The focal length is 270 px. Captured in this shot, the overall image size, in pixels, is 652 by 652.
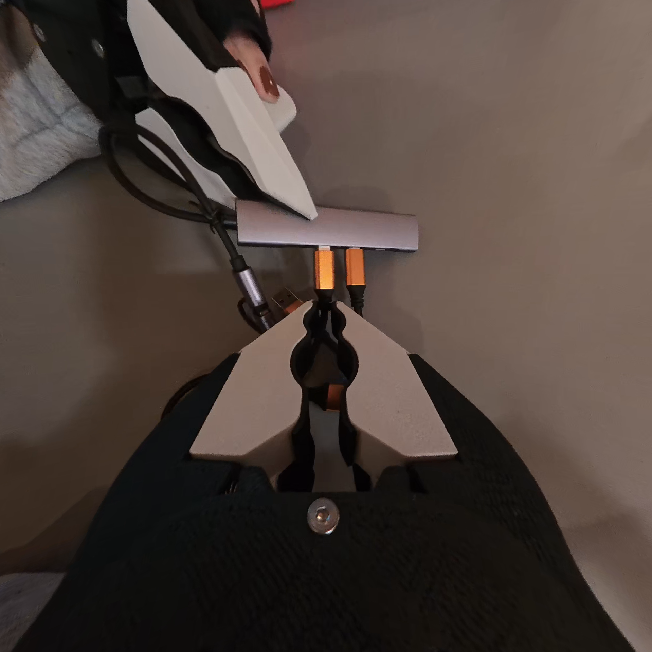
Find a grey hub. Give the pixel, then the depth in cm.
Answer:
(328,228), 14.5 cm

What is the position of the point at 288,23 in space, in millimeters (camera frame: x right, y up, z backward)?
(-32, 260, -235)

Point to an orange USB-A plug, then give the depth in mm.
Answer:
(287, 300), 174 mm

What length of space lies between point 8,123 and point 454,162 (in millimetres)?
297

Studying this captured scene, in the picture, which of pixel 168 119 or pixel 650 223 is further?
pixel 650 223

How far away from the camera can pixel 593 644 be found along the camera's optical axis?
0.038 metres

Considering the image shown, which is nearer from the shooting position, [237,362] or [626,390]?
[237,362]

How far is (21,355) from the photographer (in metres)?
0.185

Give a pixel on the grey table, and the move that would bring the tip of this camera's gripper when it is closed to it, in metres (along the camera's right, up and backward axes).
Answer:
[493,177], offset (0.109, 0.083, -0.024)

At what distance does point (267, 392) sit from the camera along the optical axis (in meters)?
0.081

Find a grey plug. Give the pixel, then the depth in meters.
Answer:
(252, 289), 0.139 meters

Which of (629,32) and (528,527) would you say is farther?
(629,32)

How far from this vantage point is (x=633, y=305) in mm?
148

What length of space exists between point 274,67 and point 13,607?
39.0 centimetres

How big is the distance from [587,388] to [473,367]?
55mm

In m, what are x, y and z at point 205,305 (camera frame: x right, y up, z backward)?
(-0.079, 0.013, -0.179)

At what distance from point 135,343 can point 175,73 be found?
146mm

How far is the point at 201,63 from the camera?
0.344ft

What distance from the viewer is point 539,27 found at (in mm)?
202

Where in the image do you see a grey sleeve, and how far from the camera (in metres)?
(35, 123), 0.184 metres

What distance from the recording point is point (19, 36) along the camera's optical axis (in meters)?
0.161

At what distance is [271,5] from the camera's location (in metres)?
0.238
